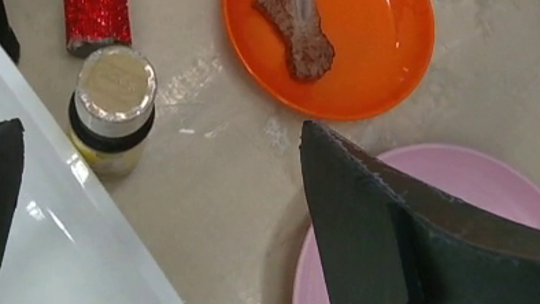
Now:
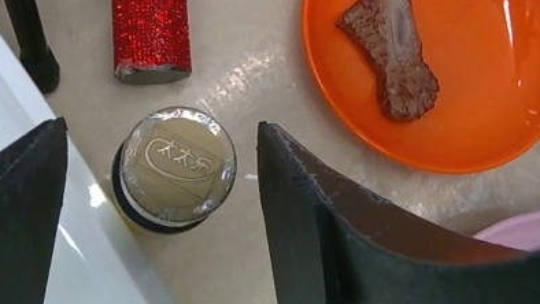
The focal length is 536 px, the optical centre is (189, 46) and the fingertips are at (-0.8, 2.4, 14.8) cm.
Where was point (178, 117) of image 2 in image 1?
[119, 53]
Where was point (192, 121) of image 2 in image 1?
[129, 57]
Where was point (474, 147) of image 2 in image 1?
[363, 99]
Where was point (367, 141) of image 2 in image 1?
[280, 99]
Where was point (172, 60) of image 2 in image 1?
[115, 35]
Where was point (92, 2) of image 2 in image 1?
out of view
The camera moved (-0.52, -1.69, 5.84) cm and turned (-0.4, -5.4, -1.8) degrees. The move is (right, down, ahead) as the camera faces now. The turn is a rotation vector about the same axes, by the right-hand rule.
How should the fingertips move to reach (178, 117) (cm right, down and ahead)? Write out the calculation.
Match in image 1: (119, 53)
Lens distortion: small
Without the rotation = (119, 53) rotated by (0.4, 5.4, 1.8) degrees = (170, 48)
Parallax in y = 48 - 117 = -69 px
Pixels from centre = 48 - 46 = 2 px
Depth = (focal length · move down - pixels from centre · move ahead) / parallax = (536 · (-1.69) - 2 · 5.84) / (-69) = (-905.84 - 11.68) / (-69) = -917.52 / (-69) = 13.3 cm
Right of the camera = (x - centre x) · depth / focal length = (178 - 189) · 13.3 / 536 = -0.3 cm
Down from the camera = (y - centre y) · depth / focal length = (117 - 46) · 13.3 / 536 = 1.8 cm
From the fingertips = (right, down, depth) - fingertips = (-0.3, 1.8, 13.3) - (-0.8, 2.4, 14.8) = (0.5, -0.6, -1.5) cm
Would the fingertips close on that exact spot? maybe
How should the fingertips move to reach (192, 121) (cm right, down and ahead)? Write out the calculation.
Match in image 1: (129, 57)
Lens distortion: small
Without the rotation = (129, 57) rotated by (0.4, 5.4, 1.8) degrees = (180, 52)
Parallax in y = 52 - 121 = -69 px
Pixels from centre = 52 - 46 = 6 px
Depth = (focal length · move down - pixels from centre · move ahead) / parallax = (536 · (-1.69) - 6 · 5.84) / (-69) = (-905.84 - 35.04) / (-69) = -940.88 / (-69) = 13.6 cm
Right of the camera = (x - centre x) · depth / focal length = (192 - 189) · 13.6 / 536 = 0.1 cm
Down from the camera = (y - centre y) · depth / focal length = (121 - 46) · 13.6 / 536 = 1.9 cm
From the fingertips = (right, down, depth) - fingertips = (0.1, 1.9, 13.6) - (-0.8, 2.4, 14.8) = (0.9, -0.5, -1.2) cm
Would the fingertips close on that exact spot? maybe
